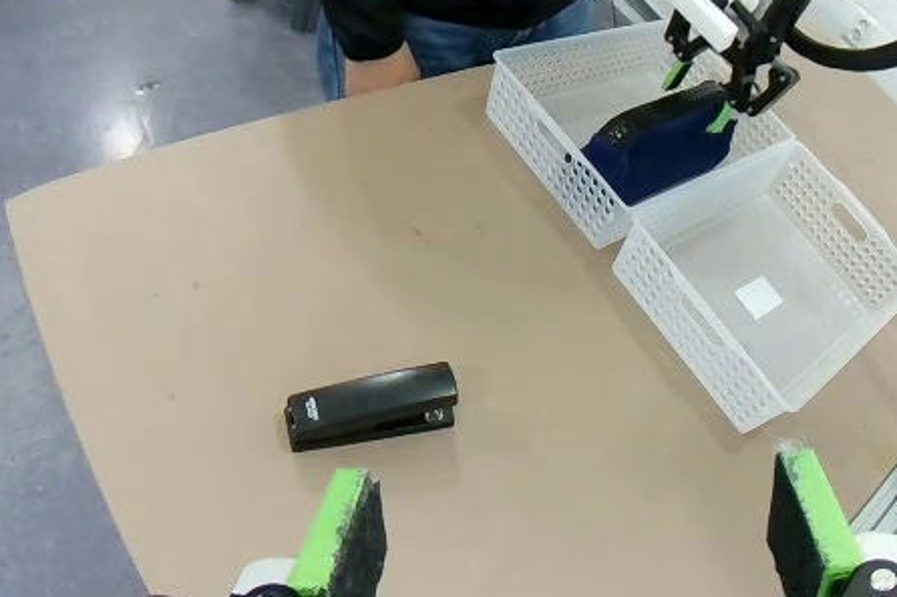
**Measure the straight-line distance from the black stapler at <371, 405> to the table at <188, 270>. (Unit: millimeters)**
188

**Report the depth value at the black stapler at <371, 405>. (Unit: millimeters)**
464

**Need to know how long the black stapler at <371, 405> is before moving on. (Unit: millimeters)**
116

